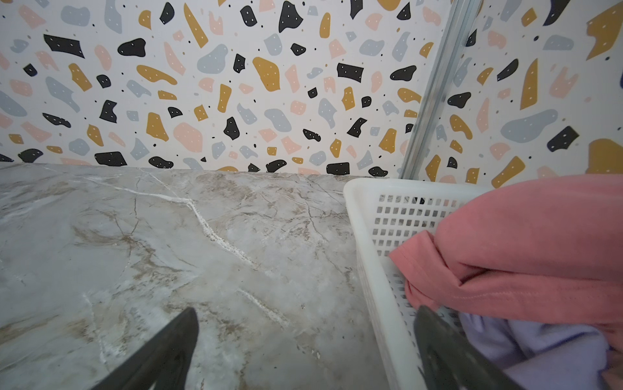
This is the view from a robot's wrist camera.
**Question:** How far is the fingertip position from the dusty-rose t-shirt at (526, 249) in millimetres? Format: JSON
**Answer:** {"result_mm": 169}

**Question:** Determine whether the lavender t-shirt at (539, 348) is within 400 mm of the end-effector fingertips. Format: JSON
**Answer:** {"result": true}

